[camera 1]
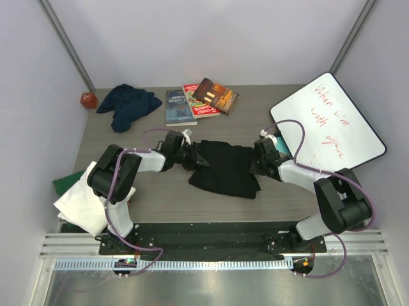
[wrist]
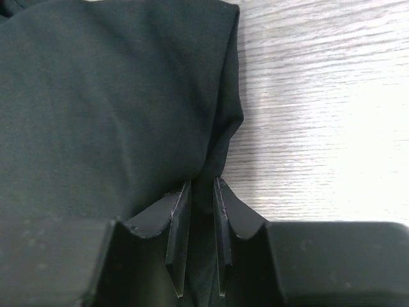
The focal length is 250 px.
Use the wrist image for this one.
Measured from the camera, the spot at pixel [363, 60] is 11.7 cm away.
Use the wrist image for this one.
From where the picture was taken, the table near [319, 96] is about 12.5 cm away.
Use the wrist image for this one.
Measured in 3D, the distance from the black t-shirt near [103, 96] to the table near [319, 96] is 11.7 cm.
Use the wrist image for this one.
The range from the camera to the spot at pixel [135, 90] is 13.7 cm.
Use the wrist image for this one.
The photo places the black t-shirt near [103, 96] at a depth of 14.1 cm.
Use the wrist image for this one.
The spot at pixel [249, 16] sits 12.3 cm from the camera.
